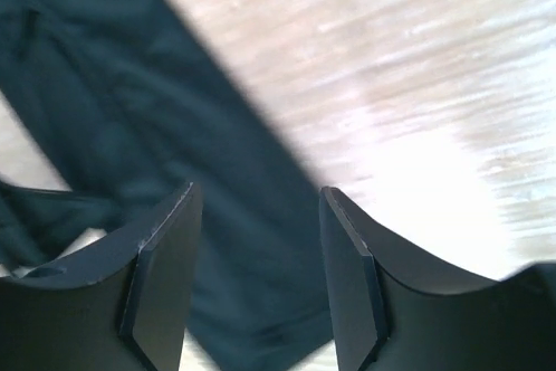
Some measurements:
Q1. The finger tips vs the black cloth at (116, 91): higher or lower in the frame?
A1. Lower.

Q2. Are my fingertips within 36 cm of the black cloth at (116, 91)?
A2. Yes.

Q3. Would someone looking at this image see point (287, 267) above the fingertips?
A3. No.

